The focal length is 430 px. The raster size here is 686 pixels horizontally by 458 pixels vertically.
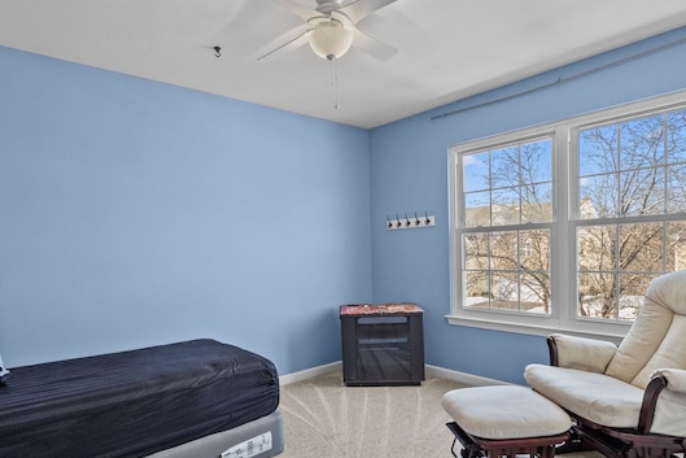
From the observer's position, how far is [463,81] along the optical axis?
3.44 m

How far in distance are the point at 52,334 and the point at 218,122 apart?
1.94m

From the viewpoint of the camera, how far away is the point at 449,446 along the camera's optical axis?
8.49 ft

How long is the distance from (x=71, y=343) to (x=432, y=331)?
9.69 feet

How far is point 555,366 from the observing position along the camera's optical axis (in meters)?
2.66

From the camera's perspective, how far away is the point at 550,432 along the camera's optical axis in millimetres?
1995

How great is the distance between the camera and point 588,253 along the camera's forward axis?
10.6ft

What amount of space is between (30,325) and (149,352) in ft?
2.35

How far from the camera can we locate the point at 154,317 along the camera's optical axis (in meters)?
3.05

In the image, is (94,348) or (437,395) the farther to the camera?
(437,395)

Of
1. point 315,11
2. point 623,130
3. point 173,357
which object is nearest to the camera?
point 315,11

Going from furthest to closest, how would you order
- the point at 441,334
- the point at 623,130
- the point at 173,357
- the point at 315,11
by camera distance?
the point at 441,334 → the point at 623,130 → the point at 173,357 → the point at 315,11

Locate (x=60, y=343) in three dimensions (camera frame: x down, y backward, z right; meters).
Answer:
(0.73, -2.62, -1.80)

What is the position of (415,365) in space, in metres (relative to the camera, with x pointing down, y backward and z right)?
(1.20, -3.76, 0.63)

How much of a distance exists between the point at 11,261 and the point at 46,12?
1422 mm

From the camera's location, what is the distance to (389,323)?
3823 mm

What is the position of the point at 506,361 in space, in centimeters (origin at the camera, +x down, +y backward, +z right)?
(108, -352, 132)

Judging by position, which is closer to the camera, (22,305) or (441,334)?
(22,305)

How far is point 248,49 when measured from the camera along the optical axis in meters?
2.73

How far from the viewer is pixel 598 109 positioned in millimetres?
3081

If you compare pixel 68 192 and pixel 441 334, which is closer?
pixel 68 192

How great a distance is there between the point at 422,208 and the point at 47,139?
3.06m

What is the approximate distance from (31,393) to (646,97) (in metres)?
3.88
